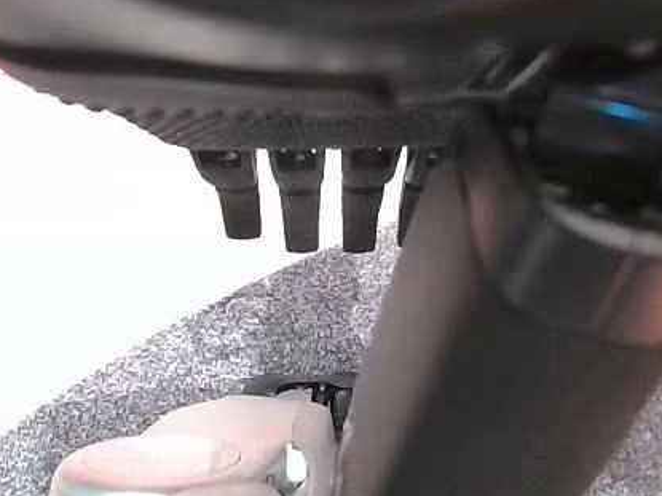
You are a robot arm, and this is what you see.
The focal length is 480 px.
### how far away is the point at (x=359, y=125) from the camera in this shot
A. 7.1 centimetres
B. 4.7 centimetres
A. 7.1 centimetres

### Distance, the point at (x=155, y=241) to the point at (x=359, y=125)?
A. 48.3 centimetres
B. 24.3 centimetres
A. 48.3 centimetres

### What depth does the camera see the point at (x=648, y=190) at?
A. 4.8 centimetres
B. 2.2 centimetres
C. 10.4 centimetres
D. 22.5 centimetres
A. 4.8 centimetres

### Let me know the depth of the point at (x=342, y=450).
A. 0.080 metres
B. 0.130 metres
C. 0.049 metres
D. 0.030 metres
A. 0.080 metres

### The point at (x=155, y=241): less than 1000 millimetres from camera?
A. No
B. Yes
B. Yes

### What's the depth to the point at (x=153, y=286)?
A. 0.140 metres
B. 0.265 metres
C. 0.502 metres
C. 0.502 metres

